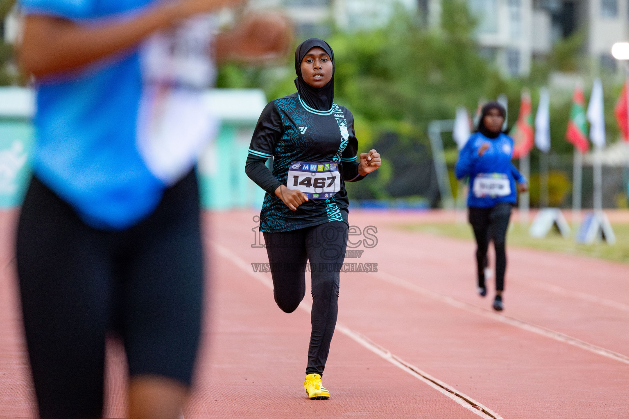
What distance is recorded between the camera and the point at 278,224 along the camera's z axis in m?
5.08

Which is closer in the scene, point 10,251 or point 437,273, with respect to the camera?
point 10,251

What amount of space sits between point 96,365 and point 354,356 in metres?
4.71

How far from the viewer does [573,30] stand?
6106cm

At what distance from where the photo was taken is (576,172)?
30.1m

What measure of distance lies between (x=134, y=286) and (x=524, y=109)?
23657mm

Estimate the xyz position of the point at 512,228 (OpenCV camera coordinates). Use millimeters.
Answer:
(5942, 558, 25781)

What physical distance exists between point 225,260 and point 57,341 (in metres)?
12.6

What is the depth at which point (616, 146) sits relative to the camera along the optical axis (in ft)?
150

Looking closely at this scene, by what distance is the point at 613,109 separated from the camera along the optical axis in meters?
41.4

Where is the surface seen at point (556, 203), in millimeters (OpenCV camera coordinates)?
(10710, -263, 38062)

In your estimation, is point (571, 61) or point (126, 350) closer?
point (126, 350)

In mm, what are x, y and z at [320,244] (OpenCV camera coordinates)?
(36, 199, 4941)

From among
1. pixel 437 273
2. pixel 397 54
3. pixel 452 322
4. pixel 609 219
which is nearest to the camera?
pixel 452 322

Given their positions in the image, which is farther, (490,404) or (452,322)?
(452,322)

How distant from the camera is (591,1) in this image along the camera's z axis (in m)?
58.7

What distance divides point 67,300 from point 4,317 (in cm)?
649

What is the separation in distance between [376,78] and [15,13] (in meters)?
50.2

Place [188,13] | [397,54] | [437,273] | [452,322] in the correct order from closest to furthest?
[188,13], [452,322], [437,273], [397,54]

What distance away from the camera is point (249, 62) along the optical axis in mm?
2227

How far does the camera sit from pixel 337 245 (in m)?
4.96

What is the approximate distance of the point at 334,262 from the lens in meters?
4.92

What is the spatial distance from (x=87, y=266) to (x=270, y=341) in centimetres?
531
